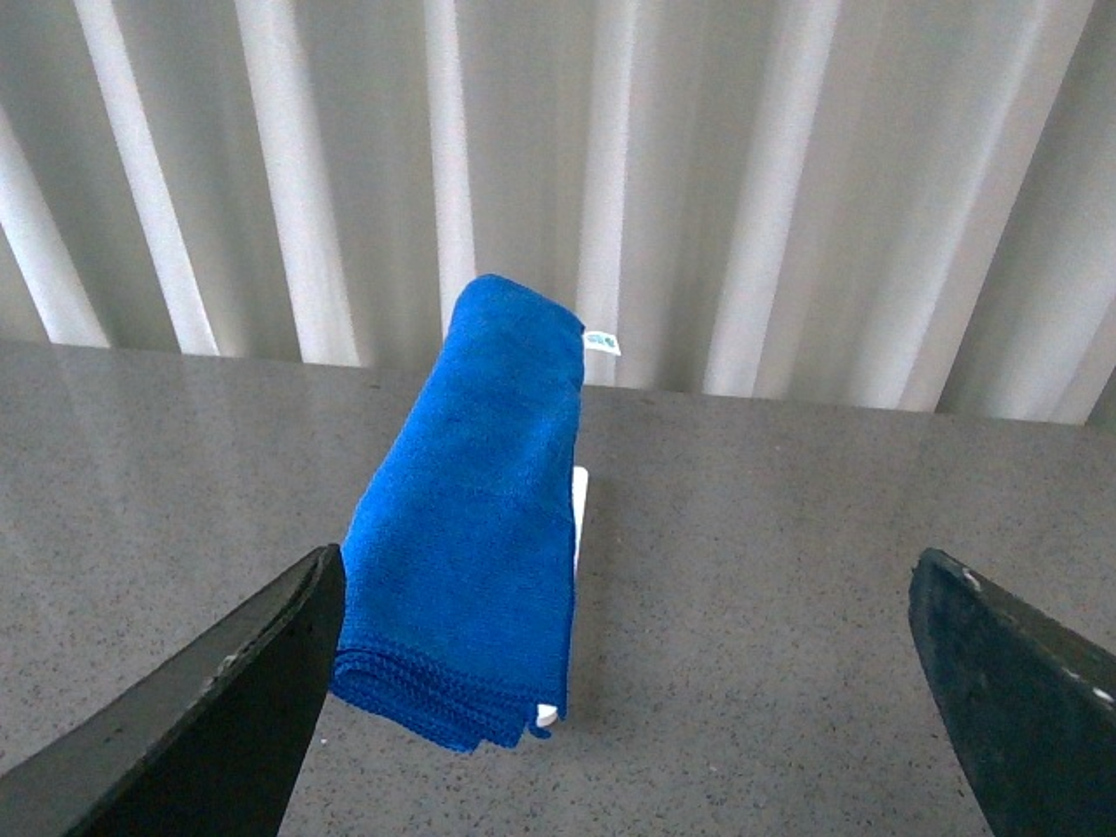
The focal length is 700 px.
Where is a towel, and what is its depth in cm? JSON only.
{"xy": [473, 506], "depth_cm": 31.6}
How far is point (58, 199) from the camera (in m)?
0.681
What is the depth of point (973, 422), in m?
0.709
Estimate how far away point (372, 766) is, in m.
0.362
